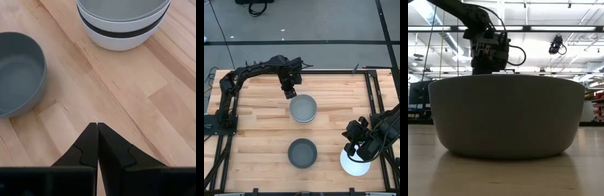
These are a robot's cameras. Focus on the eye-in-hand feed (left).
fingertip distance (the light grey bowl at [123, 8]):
13.4 in
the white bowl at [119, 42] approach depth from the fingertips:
8.9 in
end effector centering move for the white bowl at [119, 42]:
right 2.0 in / up 1.6 in
